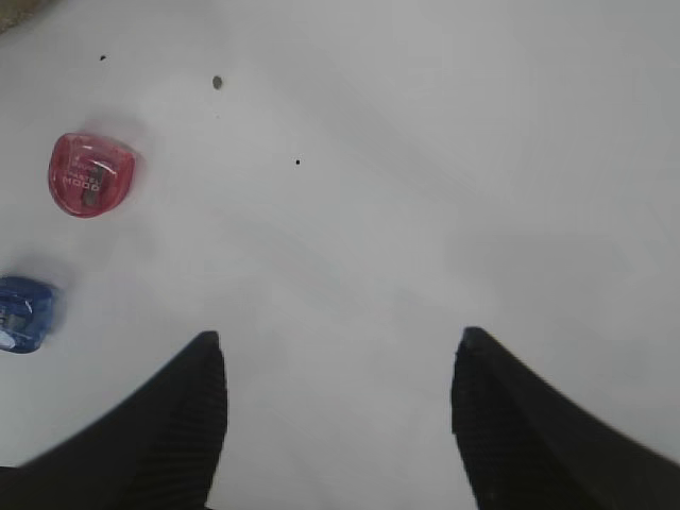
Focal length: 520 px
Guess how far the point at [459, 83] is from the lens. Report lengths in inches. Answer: 11.1 in
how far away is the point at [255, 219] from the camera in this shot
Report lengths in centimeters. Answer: 29.1 cm
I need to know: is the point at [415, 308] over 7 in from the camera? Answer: yes
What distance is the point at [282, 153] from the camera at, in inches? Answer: 11.2 in
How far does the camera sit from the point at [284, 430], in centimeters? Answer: 31.9 cm
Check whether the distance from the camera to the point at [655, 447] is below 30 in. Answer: yes
